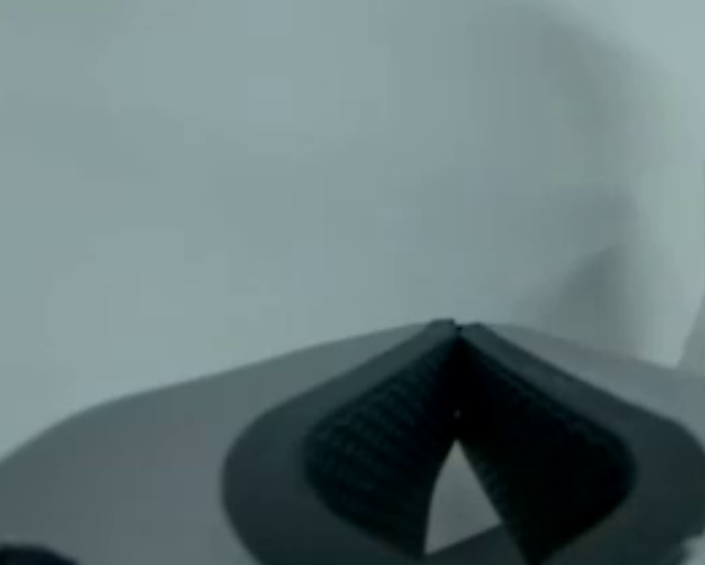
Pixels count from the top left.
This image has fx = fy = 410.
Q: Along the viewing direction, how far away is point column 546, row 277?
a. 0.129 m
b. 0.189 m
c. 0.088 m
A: b
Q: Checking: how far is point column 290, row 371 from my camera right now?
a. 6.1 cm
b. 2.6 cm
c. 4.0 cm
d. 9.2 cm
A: d
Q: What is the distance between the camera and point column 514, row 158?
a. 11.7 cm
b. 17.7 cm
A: b
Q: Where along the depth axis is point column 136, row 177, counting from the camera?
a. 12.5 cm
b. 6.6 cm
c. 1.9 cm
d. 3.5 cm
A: a
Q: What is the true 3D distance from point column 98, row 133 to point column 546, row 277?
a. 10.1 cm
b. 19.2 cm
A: b
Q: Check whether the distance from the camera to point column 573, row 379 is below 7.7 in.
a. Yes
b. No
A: a
